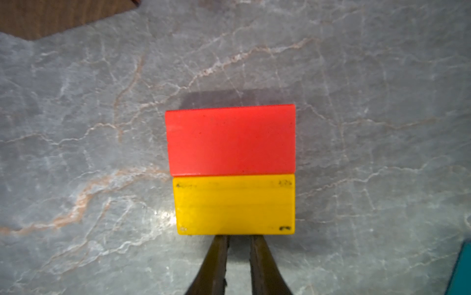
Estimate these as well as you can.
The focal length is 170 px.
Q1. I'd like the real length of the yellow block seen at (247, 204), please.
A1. 6 centimetres.

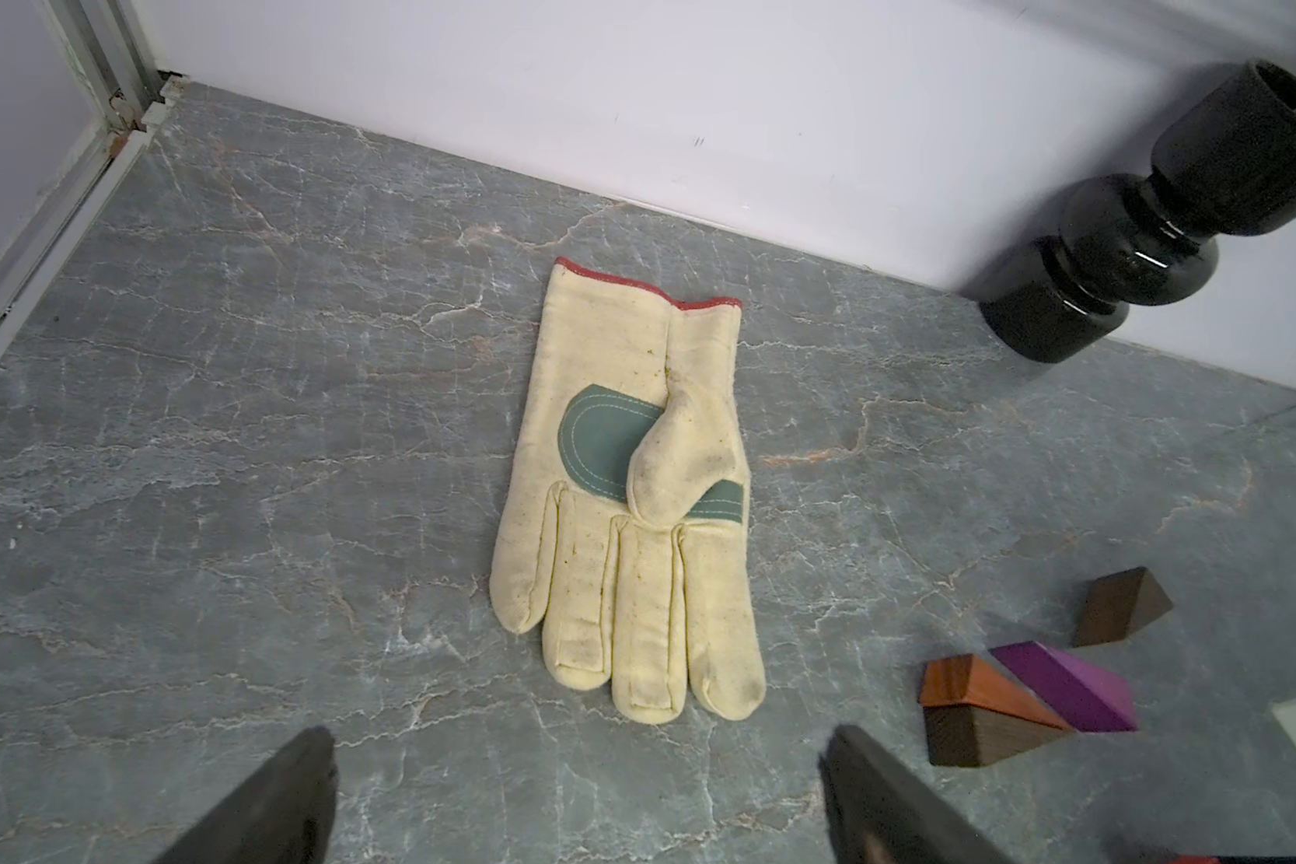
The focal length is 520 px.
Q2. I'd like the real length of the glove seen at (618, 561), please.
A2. 25 centimetres.

